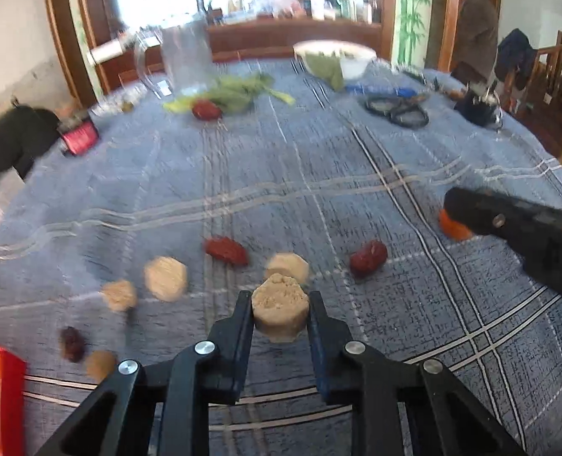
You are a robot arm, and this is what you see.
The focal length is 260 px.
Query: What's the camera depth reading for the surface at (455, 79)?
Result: 0.467 m
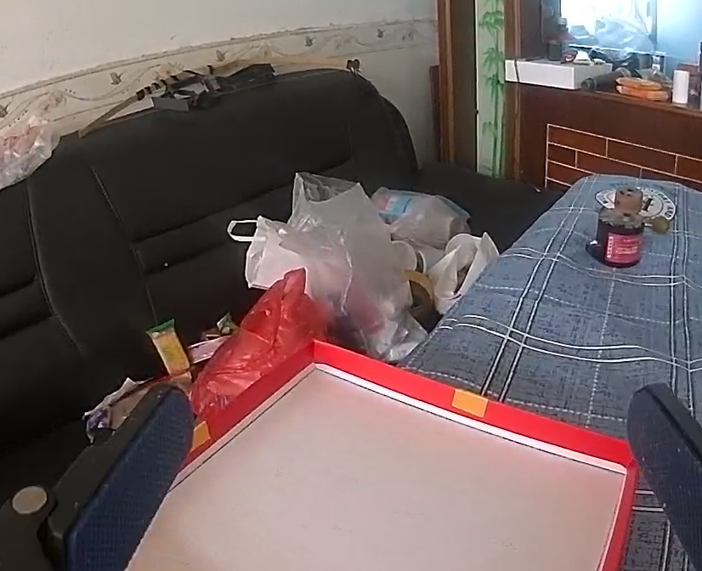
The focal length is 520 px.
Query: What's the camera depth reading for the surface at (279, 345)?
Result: 0.773 m
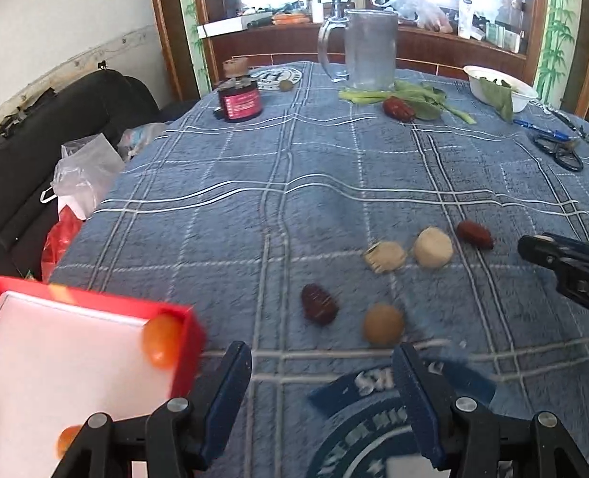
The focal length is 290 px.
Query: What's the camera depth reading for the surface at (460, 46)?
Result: 0.674 m
